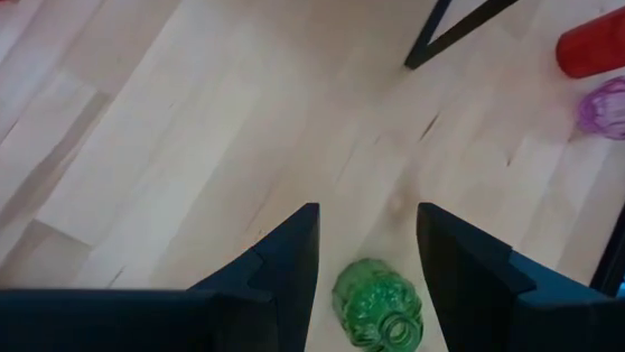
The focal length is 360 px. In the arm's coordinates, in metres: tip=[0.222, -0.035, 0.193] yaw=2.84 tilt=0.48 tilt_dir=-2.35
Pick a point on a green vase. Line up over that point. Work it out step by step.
Green vase: pixel (378, 306)
Spot straight below the gripper: (291, 193)
Error right in the picture ≈ 0.057 m
Error up in the picture ≈ -0.081 m
Picture right, in the arm's axes = (cos(yaw), sin(yaw)) = (cos(2.84), sin(2.84)) = (-0.955, 0.297)
Picture up, in the arm's axes = (-sin(yaw), cos(yaw)) = (-0.297, -0.955)
Move = error right · picture right + error up · picture up = 0.057 · (-0.955, 0.297) + (-0.081) · (-0.297, -0.955) = (-0.030, 0.094) m
Goal = tip + move = (0.222, -0.035) + (-0.030, 0.094) = (0.192, 0.059) m
Length of the move = √((-0.030)² + 0.094²) = 0.099 m
Already lined up (within 0.02 m)? 0.099 ≥ 0.02, so no
